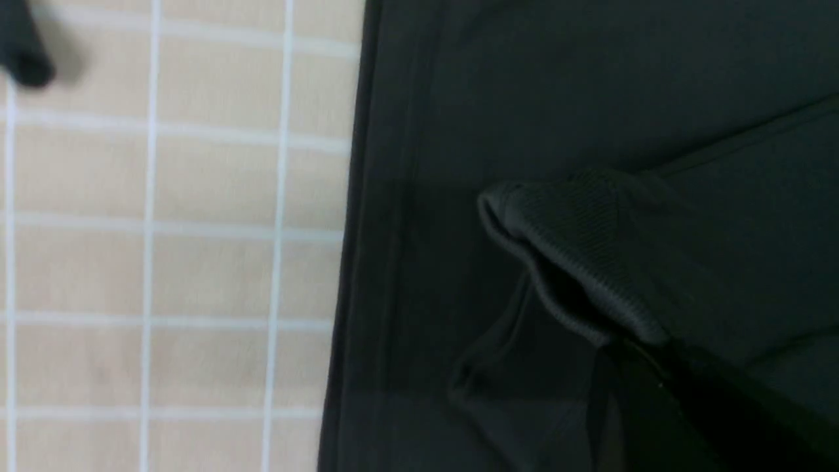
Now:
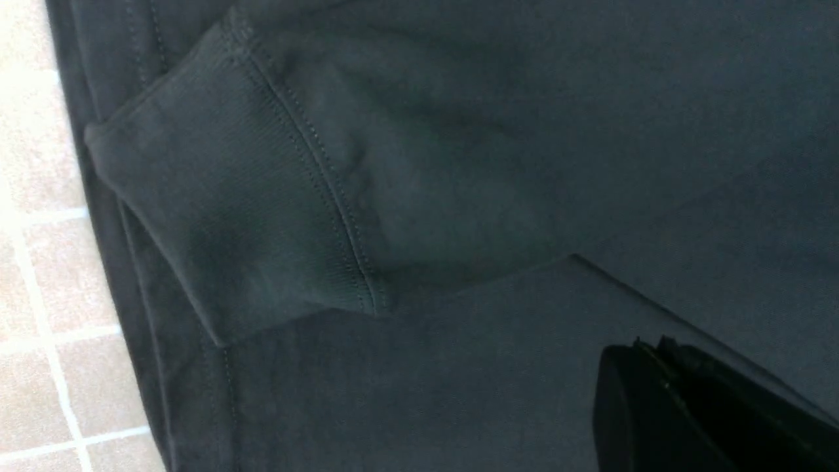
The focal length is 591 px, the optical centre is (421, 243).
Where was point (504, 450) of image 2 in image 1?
out of view
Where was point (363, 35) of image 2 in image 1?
[523, 417]
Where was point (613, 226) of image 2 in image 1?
out of view
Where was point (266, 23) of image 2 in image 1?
[463, 405]
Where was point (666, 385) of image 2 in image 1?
on the gripper
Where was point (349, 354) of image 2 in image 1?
out of view
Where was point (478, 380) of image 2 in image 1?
out of view
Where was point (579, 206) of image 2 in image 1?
out of view
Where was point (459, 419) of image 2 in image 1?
out of view
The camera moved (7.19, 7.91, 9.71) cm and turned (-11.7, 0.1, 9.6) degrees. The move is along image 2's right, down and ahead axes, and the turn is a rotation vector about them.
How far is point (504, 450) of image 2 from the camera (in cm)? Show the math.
In image 1: out of view, so can't triangulate
Estimated depth ≈ 24.9 cm
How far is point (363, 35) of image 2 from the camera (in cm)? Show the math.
In image 1: (523, 417)
Lens distortion: small
Corrected for the turn = (523, 417) rotated by (11.7, -0.1, -9.6) degrees = (535, 274)
Disparity in y = 274 − 35 = 239 px
Pixels from centre = 274 − 243 = 31 px
Depth = (focal length × move down − pixels from centre × move ahead) ÷ disparity = (591 × 7.91 − 31 × 9.71) ÷ 239 = (4674.81 − 301.01) ÷ 239 = 4373.8 ÷ 239 = 18.3 cm
